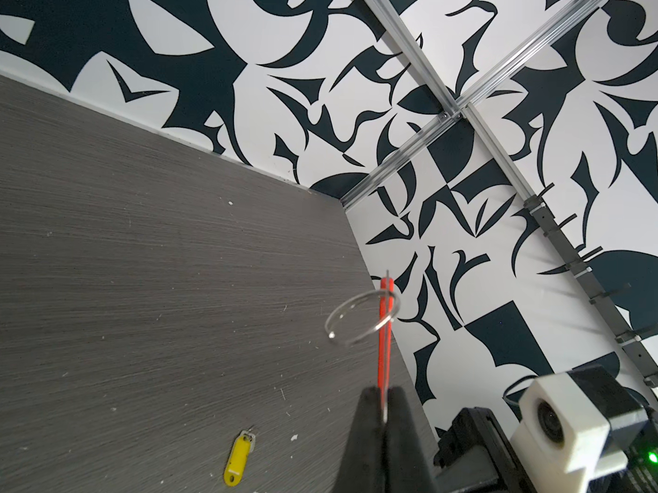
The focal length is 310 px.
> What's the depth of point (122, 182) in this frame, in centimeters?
Roughly 49.6 centimeters.
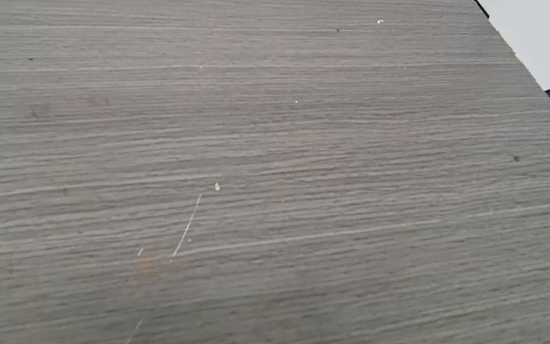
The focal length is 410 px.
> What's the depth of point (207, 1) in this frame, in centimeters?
Roughly 25.4 centimeters.
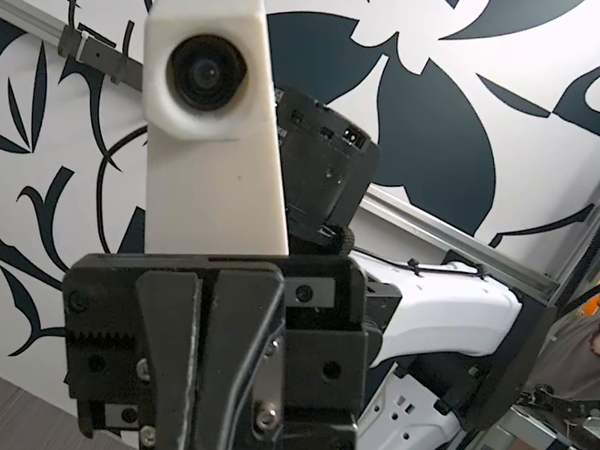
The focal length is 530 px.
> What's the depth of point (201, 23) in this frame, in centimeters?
Roughly 13.2 centimeters.
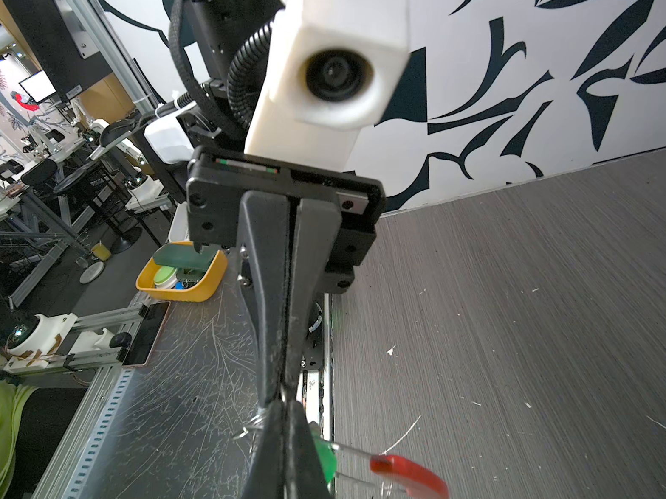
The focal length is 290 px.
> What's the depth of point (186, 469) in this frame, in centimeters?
Roughly 43.6 centimeters.
